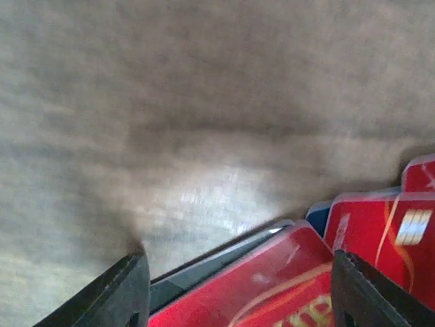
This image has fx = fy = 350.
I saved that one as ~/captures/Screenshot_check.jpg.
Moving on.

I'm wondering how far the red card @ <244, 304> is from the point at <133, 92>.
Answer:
approximately 6.9 cm
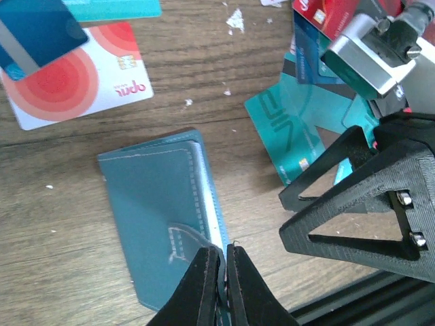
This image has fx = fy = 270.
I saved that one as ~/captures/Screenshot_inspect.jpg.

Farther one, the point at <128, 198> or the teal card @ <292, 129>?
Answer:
the teal card @ <292, 129>
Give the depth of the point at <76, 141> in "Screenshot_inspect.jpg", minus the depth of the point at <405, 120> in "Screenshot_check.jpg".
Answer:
9.2 cm
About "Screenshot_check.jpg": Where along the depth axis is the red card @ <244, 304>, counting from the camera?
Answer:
approximately 10.4 cm
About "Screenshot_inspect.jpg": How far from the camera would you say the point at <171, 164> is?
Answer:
approximately 13.5 cm
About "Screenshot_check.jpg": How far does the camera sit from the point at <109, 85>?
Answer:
approximately 7.2 cm
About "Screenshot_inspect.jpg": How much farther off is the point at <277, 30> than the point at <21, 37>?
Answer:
approximately 6.3 cm
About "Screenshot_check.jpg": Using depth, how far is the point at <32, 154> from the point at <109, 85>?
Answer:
approximately 2.4 cm
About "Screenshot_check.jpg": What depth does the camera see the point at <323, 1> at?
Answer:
approximately 6.8 cm
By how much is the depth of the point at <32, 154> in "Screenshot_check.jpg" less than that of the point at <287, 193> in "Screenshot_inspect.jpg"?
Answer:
12.8 cm
